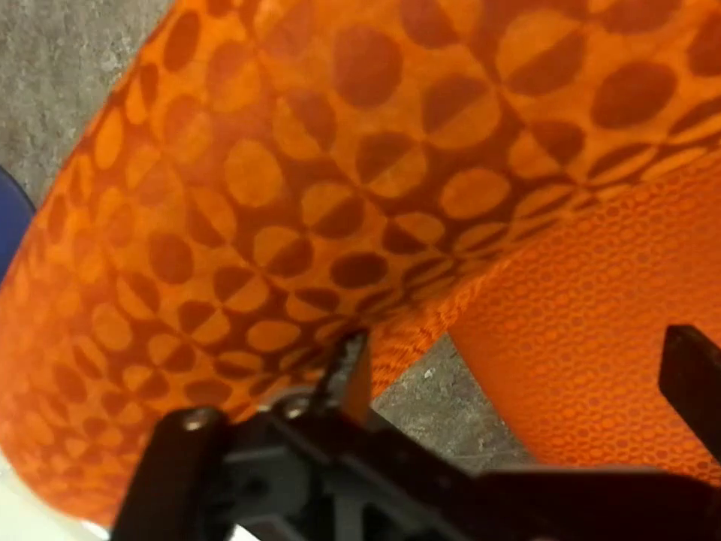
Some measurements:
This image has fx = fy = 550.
how far between the seat at pixel [598, 315] and the surface at [58, 129]
Measure in m. Just the number. 1.236
Verify: the seat at pixel [598, 315] has smaller depth from the camera than the surface at [704, 179]. Return a boolean. false
i need the depth for the surface at [363, 58]
Measure in m. Just the number. 0.098
Compared with the surface at [400, 418], is the surface at [425, 161] farther from the camera? Return a boolean. false
